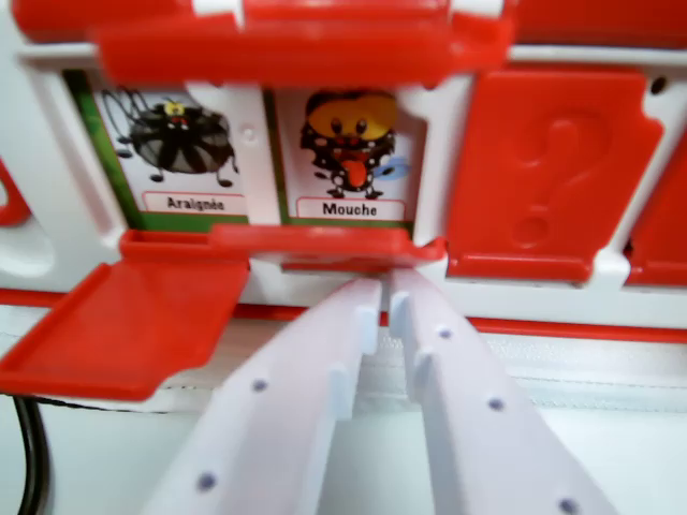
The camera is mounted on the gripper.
**Question:** Which is farther away in this picture, the spot at pixel x=49, y=148 or the spot at pixel x=361, y=449? Format: JSON
**Answer:** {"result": "spot at pixel x=361, y=449"}

**Question:** quick q: the spot at pixel x=81, y=209 under 40 millimeters from the cam? Format: JSON
**Answer:** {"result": false}

**Question:** Report the depth value at the spot at pixel x=155, y=296. [mm] No need to be exact. Format: JSON
**Answer:** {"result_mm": 65}

